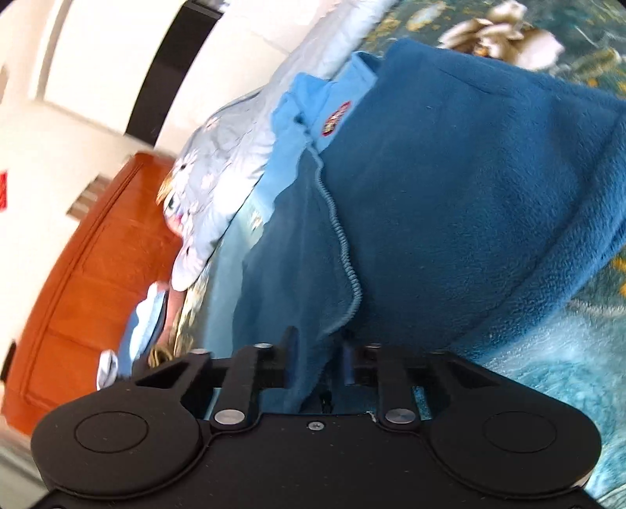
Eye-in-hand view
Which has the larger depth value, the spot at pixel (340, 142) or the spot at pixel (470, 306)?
The spot at pixel (340, 142).

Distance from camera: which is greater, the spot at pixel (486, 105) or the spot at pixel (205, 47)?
The spot at pixel (205, 47).

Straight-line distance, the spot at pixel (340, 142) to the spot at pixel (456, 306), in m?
0.22 m.

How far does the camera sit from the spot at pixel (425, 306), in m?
0.12 m.

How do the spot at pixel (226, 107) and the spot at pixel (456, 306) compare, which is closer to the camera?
The spot at pixel (456, 306).

